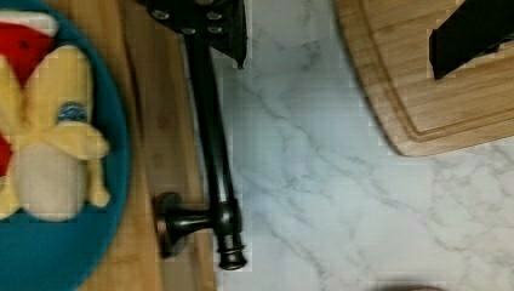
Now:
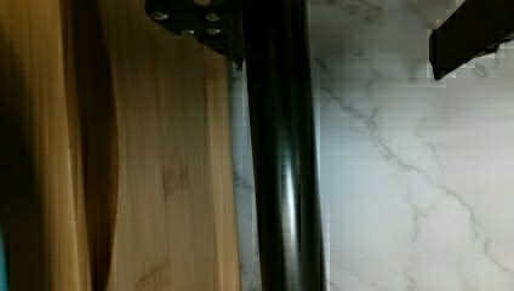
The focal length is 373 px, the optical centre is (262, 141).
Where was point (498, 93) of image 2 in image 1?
[316, 77]
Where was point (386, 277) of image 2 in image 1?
[272, 172]
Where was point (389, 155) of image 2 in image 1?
[270, 111]
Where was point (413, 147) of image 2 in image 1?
[280, 106]
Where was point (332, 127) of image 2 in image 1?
[241, 100]
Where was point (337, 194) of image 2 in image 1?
[246, 134]
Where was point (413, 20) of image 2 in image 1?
[275, 44]
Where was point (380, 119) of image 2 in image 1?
[264, 94]
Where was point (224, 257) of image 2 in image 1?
[190, 169]
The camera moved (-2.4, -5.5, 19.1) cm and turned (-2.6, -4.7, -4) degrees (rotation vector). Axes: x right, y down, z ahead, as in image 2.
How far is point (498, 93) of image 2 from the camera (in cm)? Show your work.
Same point in image 1: (316, 77)
Lens distortion: small
Without the rotation = (316, 77) rotated by (2.6, 4.7, 4) degrees = (353, 63)
Parallax in x = 353 - 498 = -145 px
Pixels from centre = 353 - 262 = 91 px
Depth = (focal length * move right - pixels from centre * move ahead) / parallax = (373 * (-2.4) - 91 * 19.1) / (-145) = (-895.2 - 1738.1) / (-145) = -2633.3 / (-145) = 18.2 cm
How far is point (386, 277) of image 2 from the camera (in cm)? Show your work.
Same point in image 1: (272, 172)
Lens distortion: small
Without the rotation = (272, 172) rotated by (2.6, 4.7, 4) degrees = (301, 157)
Parallax in y = 157 - 277 = -120 px
Pixels from centre = 157 - 141 = 16 px
Depth = (focal length * move down - pixels from centre * move ahead) / parallax = (373 * (-5.5) - 16 * 19.1) / (-120) = (-2051.5 - 305.6) / (-120) = -2357.1 / (-120) = 19.6 cm
